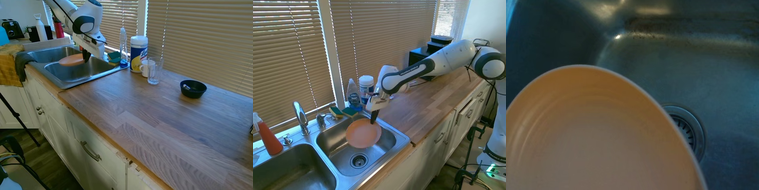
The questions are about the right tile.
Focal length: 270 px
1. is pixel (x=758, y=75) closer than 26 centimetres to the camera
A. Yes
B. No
B
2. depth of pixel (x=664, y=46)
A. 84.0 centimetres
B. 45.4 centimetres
B
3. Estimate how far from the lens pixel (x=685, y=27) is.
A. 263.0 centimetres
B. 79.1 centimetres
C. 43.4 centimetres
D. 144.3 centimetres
C
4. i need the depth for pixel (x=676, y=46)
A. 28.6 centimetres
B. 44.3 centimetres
B
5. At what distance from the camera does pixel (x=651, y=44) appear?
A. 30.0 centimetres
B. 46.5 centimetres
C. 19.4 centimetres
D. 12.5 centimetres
B
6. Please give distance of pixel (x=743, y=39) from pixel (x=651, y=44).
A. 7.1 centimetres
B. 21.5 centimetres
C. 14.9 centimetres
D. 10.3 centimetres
C
